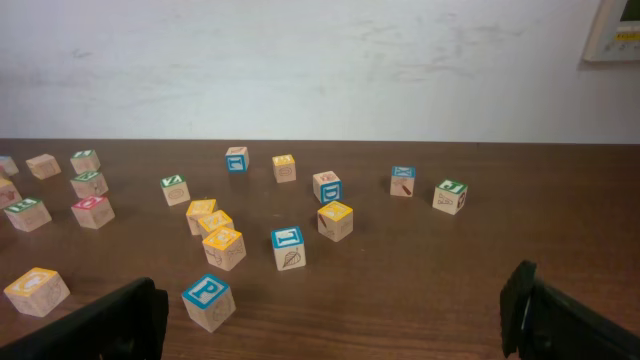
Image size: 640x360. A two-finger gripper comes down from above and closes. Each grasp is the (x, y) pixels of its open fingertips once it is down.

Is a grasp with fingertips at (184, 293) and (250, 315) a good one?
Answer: Yes

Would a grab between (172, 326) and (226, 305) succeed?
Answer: No

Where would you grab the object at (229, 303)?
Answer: [[195, 336], [244, 300]]

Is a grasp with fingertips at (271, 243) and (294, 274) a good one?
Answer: Yes

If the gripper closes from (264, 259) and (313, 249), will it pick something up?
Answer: Yes

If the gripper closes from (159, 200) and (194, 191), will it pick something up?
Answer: Yes

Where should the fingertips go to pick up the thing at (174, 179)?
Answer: [[153, 207], [196, 184]]

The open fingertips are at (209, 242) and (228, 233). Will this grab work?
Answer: No

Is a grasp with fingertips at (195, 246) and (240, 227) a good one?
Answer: Yes

